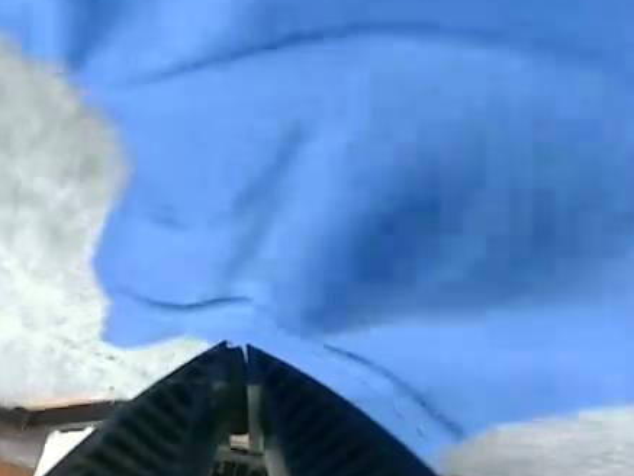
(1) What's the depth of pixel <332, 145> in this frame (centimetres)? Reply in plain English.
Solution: Estimated at 11 cm.
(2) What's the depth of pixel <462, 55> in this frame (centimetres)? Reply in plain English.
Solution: Estimated at 9 cm.
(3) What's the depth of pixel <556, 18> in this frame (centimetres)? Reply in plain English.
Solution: Estimated at 9 cm.
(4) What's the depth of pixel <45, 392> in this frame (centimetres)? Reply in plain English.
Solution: Estimated at 19 cm.
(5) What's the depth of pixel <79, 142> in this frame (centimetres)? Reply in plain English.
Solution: Estimated at 11 cm.
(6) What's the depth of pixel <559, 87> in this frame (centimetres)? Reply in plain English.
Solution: Estimated at 9 cm.
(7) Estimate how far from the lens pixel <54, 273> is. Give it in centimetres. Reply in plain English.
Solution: It's about 14 cm away.
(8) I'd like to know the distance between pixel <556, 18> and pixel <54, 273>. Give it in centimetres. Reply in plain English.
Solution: About 11 cm, straight-line.
